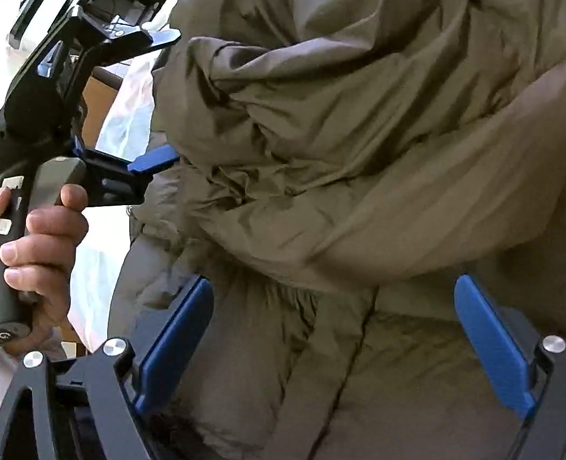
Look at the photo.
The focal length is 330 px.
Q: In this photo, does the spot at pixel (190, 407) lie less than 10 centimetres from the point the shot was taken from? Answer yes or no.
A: No
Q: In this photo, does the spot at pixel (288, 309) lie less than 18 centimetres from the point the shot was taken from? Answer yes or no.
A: No
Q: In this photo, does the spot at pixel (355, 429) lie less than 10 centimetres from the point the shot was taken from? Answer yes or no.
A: No
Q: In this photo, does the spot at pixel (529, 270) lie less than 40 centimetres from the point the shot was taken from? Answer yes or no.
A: Yes
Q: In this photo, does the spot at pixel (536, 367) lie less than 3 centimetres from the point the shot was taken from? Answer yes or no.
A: No
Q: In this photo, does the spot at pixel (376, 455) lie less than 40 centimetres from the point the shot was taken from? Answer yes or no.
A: Yes
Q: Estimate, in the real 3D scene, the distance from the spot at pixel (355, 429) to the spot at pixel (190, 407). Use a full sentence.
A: The spot at pixel (355, 429) and the spot at pixel (190, 407) sit about 16.1 centimetres from each other.
